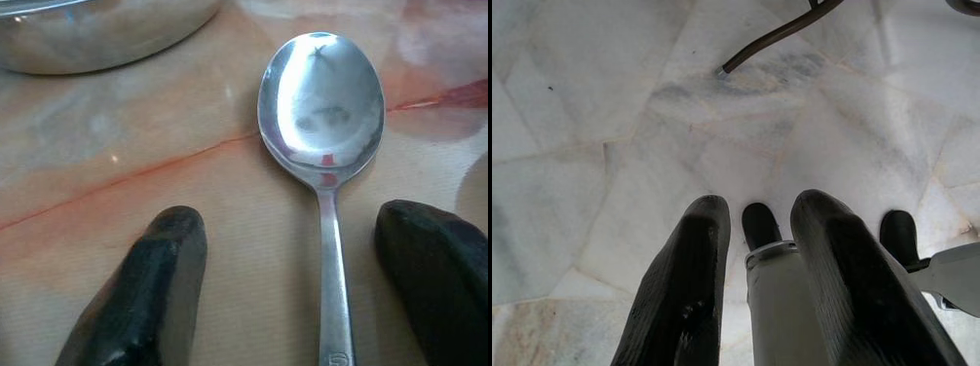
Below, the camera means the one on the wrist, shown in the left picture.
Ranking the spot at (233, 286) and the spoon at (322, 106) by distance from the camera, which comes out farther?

the spoon at (322, 106)

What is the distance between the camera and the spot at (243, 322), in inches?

approximately 3.6 inches

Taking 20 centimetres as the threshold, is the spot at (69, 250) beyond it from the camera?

no

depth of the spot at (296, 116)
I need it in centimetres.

approximately 12.1 centimetres

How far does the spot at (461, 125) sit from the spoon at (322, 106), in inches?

approximately 1.8 inches

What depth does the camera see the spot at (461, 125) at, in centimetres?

approximately 12.6 centimetres

